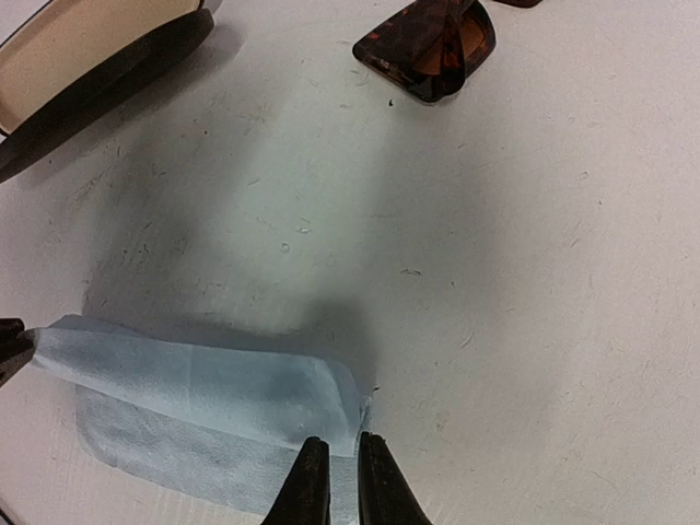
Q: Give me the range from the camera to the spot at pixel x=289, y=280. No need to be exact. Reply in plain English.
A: Measured from the camera, the spot at pixel x=289, y=280 is 14 cm away.
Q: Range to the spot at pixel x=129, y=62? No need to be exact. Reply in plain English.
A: Relative to the camera, the spot at pixel x=129, y=62 sits at a depth of 11 cm.
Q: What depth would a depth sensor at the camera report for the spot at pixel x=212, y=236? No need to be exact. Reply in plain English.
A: The spot at pixel x=212, y=236 is at a depth of 15 cm.
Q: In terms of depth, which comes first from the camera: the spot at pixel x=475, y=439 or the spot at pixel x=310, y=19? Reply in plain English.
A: Of the spot at pixel x=475, y=439 and the spot at pixel x=310, y=19, the one in front from the camera's view is the spot at pixel x=475, y=439.
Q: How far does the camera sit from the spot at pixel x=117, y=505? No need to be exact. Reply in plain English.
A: Looking through the camera, the spot at pixel x=117, y=505 is about 14 cm away.
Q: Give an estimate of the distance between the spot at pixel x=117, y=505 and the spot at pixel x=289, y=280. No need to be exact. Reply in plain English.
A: From the spot at pixel x=117, y=505 to the spot at pixel x=289, y=280 it is 15 cm.
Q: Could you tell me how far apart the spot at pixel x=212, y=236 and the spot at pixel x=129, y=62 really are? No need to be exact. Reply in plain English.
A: The segment joining the spot at pixel x=212, y=236 and the spot at pixel x=129, y=62 has a length of 8 cm.
